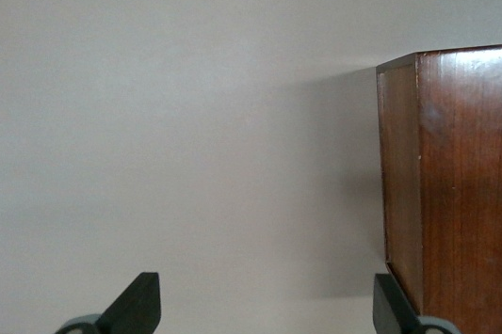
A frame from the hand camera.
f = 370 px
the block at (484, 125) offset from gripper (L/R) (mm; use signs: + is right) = 222
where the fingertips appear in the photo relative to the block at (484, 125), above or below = below
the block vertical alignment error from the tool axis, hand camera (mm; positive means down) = -74
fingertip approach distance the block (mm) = 238
